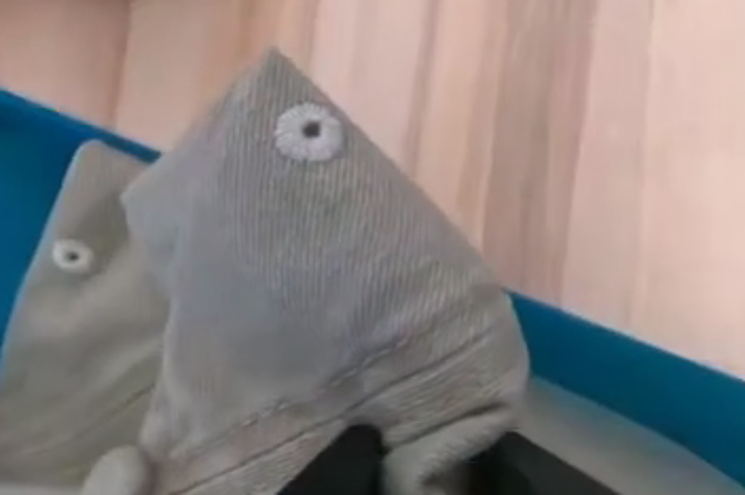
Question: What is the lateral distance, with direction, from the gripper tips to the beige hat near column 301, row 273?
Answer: 20 mm left.

